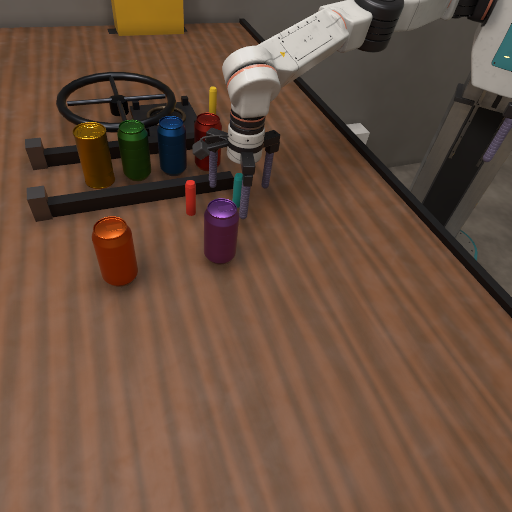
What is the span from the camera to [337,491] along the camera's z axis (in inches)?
20.24

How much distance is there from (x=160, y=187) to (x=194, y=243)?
5.92 inches

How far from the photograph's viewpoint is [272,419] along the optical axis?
0.567 metres

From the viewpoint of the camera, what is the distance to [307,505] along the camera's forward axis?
0.500 metres

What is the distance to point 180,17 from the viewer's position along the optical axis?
1441 millimetres

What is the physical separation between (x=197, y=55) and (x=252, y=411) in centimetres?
121.3

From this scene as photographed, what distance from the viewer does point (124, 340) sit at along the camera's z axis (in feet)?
2.054

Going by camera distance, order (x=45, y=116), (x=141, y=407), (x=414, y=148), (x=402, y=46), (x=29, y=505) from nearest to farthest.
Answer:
(x=29, y=505), (x=141, y=407), (x=45, y=116), (x=402, y=46), (x=414, y=148)

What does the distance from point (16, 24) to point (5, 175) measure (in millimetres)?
840

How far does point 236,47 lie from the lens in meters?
1.450

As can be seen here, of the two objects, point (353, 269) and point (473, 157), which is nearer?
point (353, 269)

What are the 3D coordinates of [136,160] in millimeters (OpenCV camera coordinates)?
(-247, -198, 841)

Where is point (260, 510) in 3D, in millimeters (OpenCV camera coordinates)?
(5, 308, 491)

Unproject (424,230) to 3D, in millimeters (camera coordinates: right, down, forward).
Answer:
(363, -55, 876)

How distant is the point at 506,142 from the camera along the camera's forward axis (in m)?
1.371

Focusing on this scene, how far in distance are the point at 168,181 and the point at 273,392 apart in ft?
1.591

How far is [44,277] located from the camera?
0.690 metres

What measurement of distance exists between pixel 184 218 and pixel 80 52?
0.846 m

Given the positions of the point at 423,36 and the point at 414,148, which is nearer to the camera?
the point at 423,36

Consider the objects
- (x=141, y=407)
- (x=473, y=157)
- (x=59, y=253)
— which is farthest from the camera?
(x=473, y=157)

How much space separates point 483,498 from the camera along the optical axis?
52.6 cm

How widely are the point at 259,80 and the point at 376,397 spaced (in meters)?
0.518

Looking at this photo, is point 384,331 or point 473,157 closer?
point 384,331
